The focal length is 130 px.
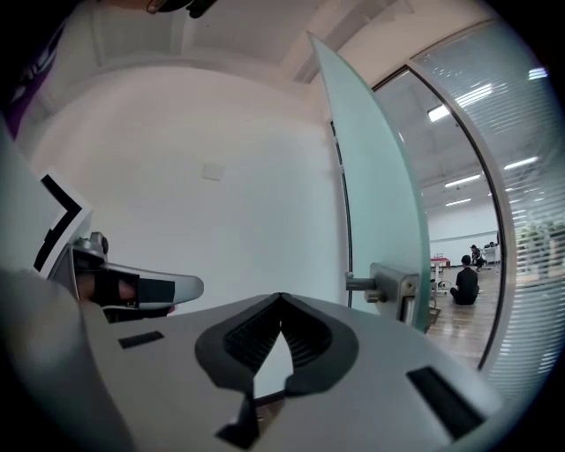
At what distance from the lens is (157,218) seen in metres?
0.45

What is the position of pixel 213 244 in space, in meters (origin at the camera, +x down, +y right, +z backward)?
(0.078, -0.303, -0.549)

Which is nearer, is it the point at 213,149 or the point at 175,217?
the point at 175,217

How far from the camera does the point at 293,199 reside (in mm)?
802

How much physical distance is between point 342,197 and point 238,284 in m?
0.92

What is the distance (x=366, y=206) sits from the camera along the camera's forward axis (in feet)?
2.64

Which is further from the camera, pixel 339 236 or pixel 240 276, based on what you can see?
pixel 339 236

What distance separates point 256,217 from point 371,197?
29.46 inches

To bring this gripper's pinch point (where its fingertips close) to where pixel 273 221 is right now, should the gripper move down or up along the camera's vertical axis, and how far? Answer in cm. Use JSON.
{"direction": "up", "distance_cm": 8.7}

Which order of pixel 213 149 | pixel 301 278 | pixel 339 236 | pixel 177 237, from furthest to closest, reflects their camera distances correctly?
pixel 339 236 > pixel 301 278 > pixel 213 149 > pixel 177 237

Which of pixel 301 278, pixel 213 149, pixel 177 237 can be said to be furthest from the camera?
pixel 301 278

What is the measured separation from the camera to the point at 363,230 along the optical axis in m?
0.82

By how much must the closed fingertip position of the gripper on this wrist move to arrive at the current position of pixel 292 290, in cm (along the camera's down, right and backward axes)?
(30.5, 6.9, -60.2)

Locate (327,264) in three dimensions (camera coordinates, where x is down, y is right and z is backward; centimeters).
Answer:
(25.2, 31.5, -86.2)

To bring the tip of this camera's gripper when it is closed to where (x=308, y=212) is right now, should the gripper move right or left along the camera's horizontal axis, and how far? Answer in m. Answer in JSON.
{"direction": "right", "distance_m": 0.181}

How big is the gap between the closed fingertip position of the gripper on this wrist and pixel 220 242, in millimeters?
533

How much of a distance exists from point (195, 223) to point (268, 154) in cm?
57.6

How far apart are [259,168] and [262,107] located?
577 millimetres

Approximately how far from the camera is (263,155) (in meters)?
0.74

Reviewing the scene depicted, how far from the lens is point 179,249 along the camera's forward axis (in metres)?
0.48

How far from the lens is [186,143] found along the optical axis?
1.748ft

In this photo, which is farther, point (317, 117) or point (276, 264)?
point (317, 117)

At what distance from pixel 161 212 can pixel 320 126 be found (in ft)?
4.76

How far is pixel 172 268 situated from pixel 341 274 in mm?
965

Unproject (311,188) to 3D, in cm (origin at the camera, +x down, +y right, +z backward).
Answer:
(-27.1, 20.5, -89.2)

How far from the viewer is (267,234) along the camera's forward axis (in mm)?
684

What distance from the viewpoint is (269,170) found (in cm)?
74.7
